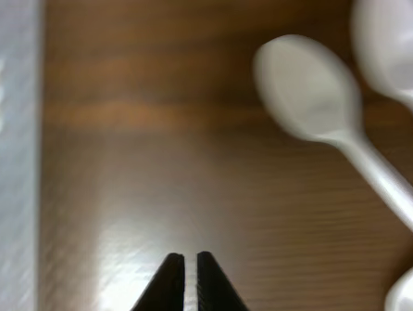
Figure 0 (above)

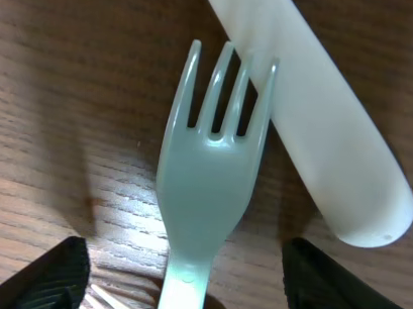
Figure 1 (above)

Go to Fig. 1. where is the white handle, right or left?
right
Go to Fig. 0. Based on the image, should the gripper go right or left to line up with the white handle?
right
